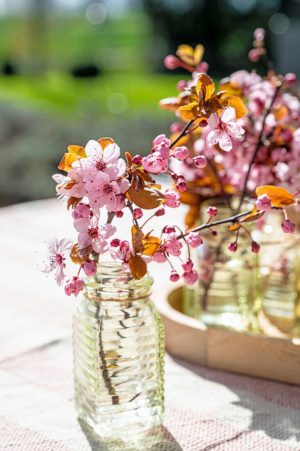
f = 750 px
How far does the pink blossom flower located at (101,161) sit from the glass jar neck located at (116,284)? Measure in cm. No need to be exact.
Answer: Around 8 cm.
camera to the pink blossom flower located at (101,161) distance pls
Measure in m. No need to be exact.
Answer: Around 0.42 m.
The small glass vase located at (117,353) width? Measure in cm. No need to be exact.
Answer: Around 6 cm.
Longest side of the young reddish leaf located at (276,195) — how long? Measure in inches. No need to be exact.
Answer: Around 1 in.
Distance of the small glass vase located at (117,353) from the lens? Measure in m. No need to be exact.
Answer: Around 0.46 m.
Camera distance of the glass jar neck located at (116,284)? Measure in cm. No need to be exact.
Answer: Around 46 cm.
